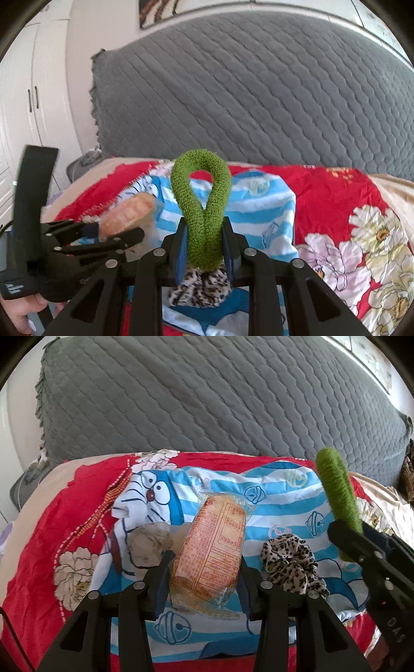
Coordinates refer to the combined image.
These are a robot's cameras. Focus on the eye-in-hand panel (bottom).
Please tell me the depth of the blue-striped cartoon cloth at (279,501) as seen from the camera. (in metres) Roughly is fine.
0.24 metres.
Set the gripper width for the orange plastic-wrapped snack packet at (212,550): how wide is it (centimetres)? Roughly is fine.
4 centimetres.
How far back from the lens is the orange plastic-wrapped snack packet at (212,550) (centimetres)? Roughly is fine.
10 centimetres.
